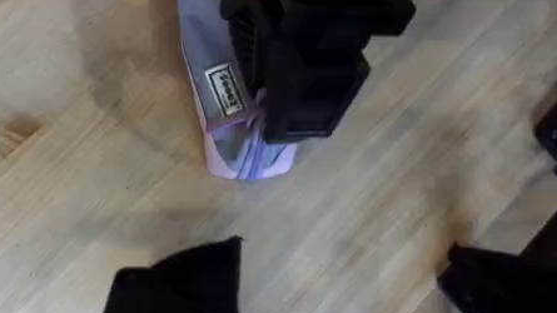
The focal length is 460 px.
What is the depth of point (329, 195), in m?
0.39
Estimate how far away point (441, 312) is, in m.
0.40
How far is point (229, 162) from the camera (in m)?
0.34
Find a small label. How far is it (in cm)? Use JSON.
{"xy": [219, 75], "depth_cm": 32.5}
